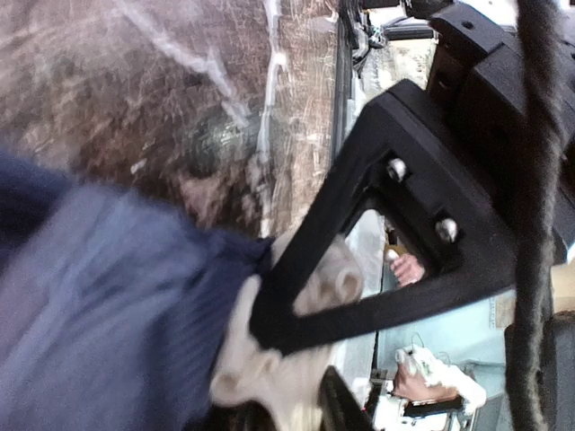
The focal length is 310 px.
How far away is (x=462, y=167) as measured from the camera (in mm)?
66

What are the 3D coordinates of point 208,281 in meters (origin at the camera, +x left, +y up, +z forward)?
(0.020, -0.018, 0.085)

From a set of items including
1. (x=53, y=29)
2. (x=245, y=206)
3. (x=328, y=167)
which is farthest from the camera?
(x=328, y=167)

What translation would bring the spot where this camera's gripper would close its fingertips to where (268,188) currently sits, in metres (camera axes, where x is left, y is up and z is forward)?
(0.007, 0.066, 0.035)

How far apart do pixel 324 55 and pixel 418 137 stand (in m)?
0.180

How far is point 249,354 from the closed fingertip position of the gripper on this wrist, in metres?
0.018

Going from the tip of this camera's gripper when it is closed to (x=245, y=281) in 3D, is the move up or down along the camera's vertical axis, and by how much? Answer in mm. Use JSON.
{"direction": "up", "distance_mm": 33}

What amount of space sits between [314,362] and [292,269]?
1.20 inches

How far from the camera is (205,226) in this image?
0.288ft

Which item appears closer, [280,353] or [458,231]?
[458,231]

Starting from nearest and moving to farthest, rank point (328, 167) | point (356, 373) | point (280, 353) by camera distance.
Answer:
point (280, 353)
point (328, 167)
point (356, 373)

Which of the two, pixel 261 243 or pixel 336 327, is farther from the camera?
pixel 261 243

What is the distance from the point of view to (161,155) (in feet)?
0.230

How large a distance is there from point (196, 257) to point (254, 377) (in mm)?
40

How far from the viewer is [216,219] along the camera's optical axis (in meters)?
0.093

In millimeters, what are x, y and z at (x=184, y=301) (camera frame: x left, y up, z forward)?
(25, -22, 76)

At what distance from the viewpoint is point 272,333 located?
8.7cm

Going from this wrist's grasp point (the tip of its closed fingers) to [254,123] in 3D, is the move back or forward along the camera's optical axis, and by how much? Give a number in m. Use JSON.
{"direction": "forward", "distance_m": 0.022}

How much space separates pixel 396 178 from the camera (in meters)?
0.077

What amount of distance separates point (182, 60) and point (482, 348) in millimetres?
1093

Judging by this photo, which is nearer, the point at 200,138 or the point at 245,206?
the point at 200,138

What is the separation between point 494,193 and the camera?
0.062 meters

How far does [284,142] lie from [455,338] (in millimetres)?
959

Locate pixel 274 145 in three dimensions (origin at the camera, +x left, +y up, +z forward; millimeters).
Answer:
(2, 31, 131)

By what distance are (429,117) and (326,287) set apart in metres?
0.055

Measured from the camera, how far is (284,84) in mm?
141

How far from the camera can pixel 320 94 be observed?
7.86 inches
